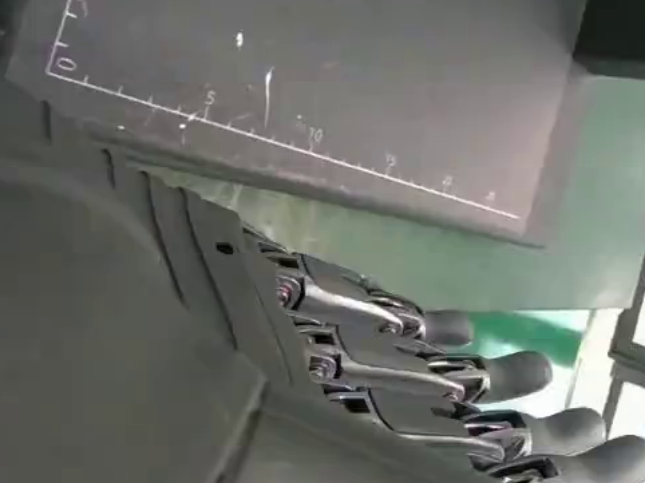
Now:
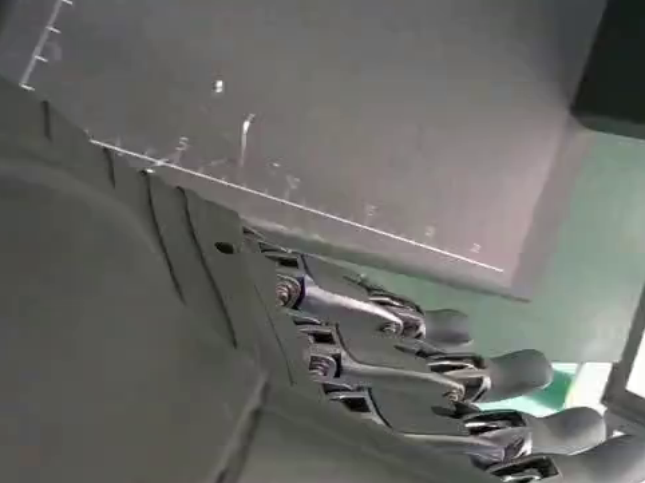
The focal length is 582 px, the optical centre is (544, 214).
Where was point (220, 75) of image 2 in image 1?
[239, 29]
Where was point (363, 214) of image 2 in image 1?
[383, 165]
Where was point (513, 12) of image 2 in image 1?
out of view
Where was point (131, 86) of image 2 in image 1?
[157, 40]
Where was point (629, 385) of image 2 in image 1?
[636, 338]
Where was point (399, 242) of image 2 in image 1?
[419, 192]
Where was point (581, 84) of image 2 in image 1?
[582, 27]
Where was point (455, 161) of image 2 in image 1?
[467, 109]
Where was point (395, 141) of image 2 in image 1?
[409, 90]
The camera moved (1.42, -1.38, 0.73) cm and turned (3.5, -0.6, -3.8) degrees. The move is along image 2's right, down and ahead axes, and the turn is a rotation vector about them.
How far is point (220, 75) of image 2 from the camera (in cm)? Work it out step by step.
In image 1: (239, 29)
Lens distortion: small
Without the rotation = (239, 29) rotated by (-3.5, 0.6, 3.8) degrees = (264, 49)
Disparity in x = 264 − 220 = 44 px
Pixels from centre = 264 − 544 = -280 px
Depth = (focal length × move right − pixels from centre × move ahead) ÷ disparity = (582 × 1.42 − (-280) × 0.73) ÷ 44 = (826.44 − (-204.4)) ÷ 44 = 1030.84 ÷ 44 = 23.4 cm
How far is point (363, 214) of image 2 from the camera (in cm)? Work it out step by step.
In image 1: (383, 165)
Lens distortion: small
Without the rotation = (383, 165) rotated by (-3.5, 0.6, 3.8) degrees = (393, 190)
Disparity in x = 393 − 363 = 30 px
Pixels from centre = 393 − 544 = -151 px
Depth = (focal length × move right − pixels from centre × move ahead) ÷ disparity = (582 × 1.42 − (-151) × 0.73) ÷ 30 = (826.44 − (-110.23)) ÷ 30 = 936.67 ÷ 30 = 31.2 cm
